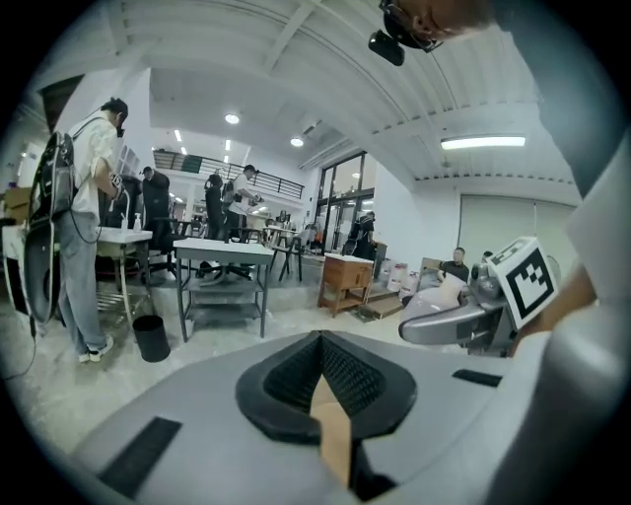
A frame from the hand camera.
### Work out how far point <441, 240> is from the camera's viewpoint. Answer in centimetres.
267.2 centimetres

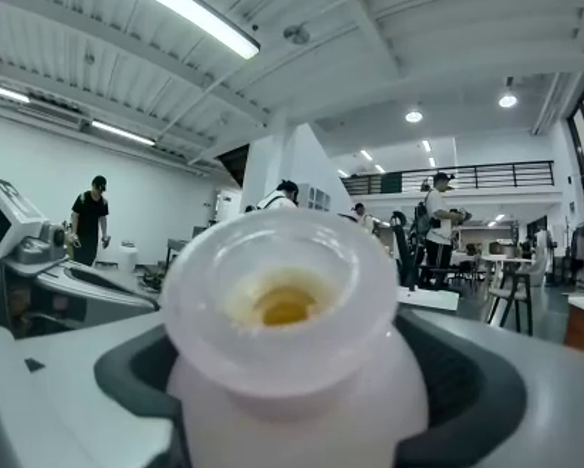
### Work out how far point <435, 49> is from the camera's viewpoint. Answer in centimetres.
126.1 centimetres

